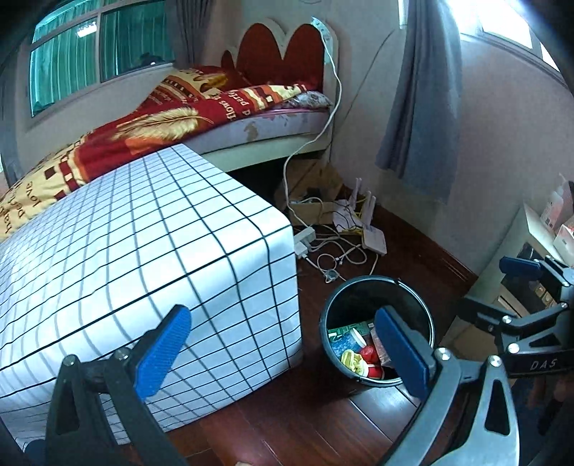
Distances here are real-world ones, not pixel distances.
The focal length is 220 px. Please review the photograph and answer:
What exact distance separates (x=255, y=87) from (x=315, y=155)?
0.48 metres

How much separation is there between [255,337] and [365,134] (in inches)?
37.42

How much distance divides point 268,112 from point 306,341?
819mm

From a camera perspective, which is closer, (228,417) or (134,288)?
(134,288)

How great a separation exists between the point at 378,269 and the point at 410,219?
0.30 metres

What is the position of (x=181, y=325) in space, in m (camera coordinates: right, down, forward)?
(-0.054, 0.044, 0.104)

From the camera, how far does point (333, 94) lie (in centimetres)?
83.6

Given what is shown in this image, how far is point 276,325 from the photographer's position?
32.3 centimetres

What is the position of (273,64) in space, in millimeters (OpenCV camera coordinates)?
(-44, -1103, 1008)

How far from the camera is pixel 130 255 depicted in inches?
8.58

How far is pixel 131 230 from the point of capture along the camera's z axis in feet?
0.84

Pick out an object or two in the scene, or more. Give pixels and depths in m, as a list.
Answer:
- bin (377,287): 0.451 m
- white checked cloth (144,251): 0.223 m

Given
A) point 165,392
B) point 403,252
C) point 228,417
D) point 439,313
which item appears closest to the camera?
point 165,392

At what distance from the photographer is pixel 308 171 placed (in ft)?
3.50

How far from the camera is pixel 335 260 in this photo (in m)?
0.81

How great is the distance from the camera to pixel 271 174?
1144 mm

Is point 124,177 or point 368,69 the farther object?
point 368,69

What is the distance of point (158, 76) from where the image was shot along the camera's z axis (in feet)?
4.27
